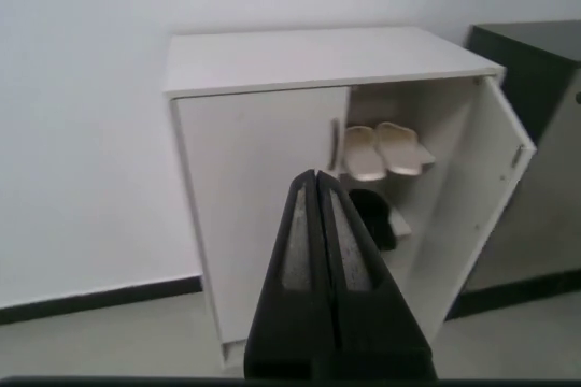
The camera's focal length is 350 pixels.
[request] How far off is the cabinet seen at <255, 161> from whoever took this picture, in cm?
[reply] approx. 47.2 cm
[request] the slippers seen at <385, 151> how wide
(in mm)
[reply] approx. 76 mm
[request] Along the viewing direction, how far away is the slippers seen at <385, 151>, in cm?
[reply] approx. 62.8 cm
